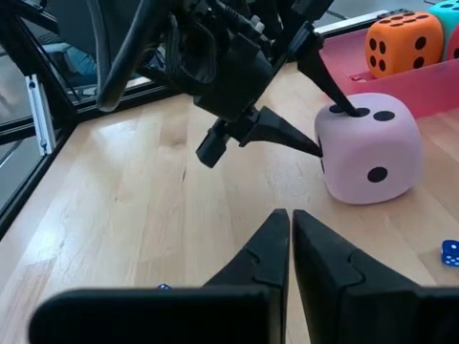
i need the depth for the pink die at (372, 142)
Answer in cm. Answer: I'd estimate 25.2cm.
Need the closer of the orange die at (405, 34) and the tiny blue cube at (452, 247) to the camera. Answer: The tiny blue cube is nearer.
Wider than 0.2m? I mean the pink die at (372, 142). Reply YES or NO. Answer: NO
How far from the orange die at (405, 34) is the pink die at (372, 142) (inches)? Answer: Looks like 9.4in.
